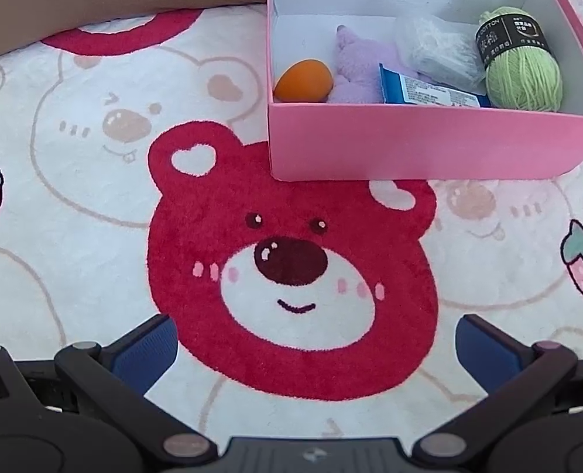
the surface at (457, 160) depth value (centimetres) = 33.1
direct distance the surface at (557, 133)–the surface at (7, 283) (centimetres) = 46.5
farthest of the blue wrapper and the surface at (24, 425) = blue wrapper
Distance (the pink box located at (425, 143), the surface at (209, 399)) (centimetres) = 24.1
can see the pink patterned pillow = No
